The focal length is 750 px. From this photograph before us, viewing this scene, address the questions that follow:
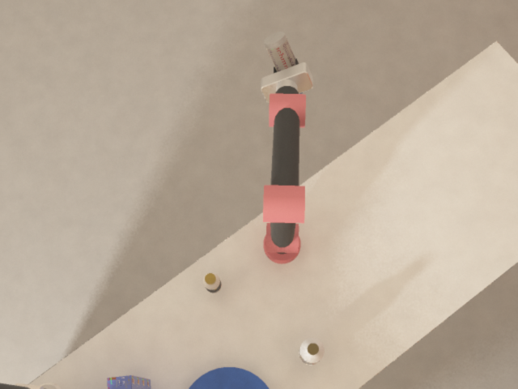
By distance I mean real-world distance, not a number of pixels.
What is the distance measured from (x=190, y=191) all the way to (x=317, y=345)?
1152 mm

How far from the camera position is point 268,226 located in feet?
6.614

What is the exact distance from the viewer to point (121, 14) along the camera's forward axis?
10.271 ft

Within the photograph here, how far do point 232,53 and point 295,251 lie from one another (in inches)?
51.01

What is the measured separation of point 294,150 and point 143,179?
1351 mm

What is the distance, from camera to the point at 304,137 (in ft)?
9.727

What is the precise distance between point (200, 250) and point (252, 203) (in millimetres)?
274

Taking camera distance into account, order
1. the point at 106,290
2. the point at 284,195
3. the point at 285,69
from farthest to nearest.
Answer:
the point at 106,290, the point at 285,69, the point at 284,195

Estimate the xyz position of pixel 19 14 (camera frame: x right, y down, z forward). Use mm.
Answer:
(-1004, -756, 3140)

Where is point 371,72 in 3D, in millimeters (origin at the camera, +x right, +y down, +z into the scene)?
(455, -494, 3035)

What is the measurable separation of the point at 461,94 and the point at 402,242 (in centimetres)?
49.8

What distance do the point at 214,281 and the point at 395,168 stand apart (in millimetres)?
638

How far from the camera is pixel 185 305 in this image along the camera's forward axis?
2.101 meters

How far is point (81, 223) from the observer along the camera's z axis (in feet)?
9.472

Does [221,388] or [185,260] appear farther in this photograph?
[185,260]

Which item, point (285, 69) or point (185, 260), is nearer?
point (285, 69)

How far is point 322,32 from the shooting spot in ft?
10.132

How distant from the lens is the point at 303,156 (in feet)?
9.657

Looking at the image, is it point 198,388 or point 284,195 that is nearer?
point 284,195

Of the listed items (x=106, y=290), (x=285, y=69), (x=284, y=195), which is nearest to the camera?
(x=284, y=195)

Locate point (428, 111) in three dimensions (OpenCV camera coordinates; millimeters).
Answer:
(509, -249, 2245)

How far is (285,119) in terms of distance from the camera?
69.19 inches

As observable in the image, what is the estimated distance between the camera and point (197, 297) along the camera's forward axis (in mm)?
2107
